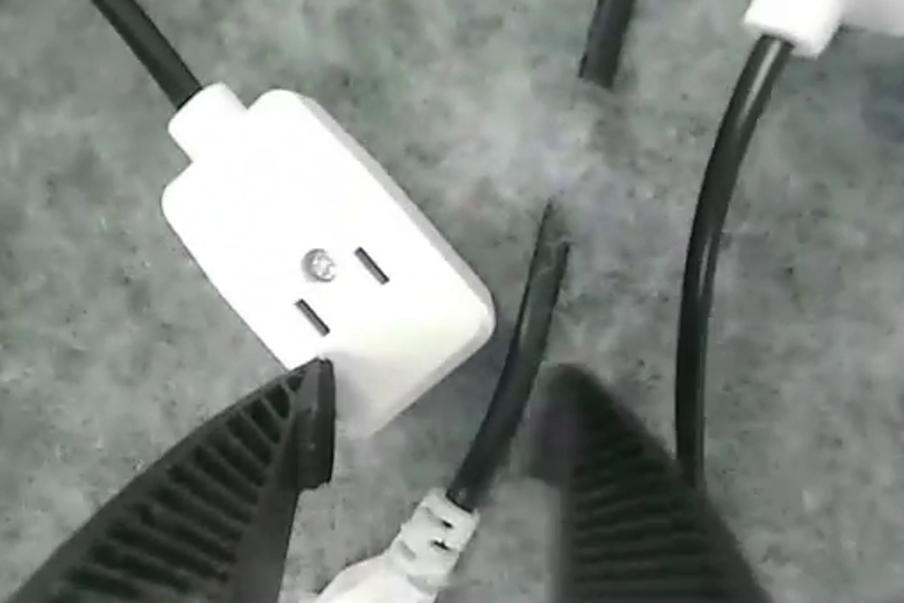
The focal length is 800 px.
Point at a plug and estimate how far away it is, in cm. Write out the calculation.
Pixel: (295, 224)
Opposite edges: (188, 102), (434, 383)
Span in the image = √((434 - 188)² + (383 - 102)²) = 373 px
Actual span ≈ 5.8 cm
Distance from the camera = focal length × actual span / span in the image = 800 × 5.8 / 373 = 12.4 cm
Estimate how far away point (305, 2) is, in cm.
13.5
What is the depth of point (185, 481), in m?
0.099
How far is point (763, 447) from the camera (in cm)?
13.6
